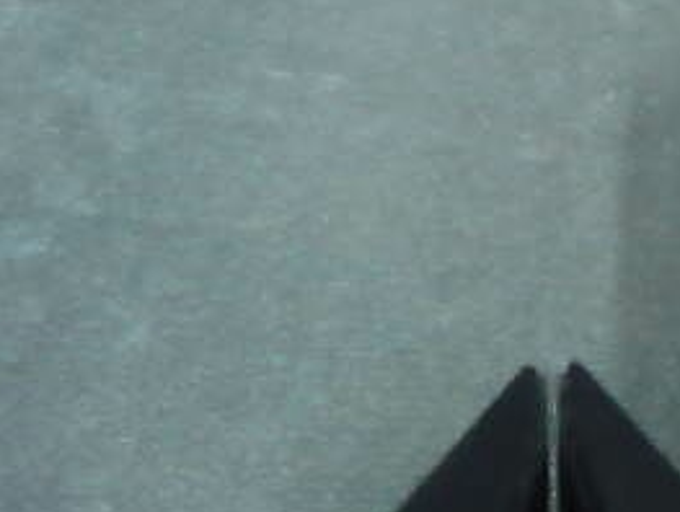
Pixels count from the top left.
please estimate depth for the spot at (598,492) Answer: roughly 9.7 cm
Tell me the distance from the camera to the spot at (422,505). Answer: roughly 9.8 cm
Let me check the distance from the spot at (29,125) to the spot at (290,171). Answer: roughly 7.7 cm
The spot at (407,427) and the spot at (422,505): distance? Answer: roughly 17.7 cm
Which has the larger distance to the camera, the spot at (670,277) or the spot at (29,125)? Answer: the spot at (29,125)
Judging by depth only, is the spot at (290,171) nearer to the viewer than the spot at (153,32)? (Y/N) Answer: Y
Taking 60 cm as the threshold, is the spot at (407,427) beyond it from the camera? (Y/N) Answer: N
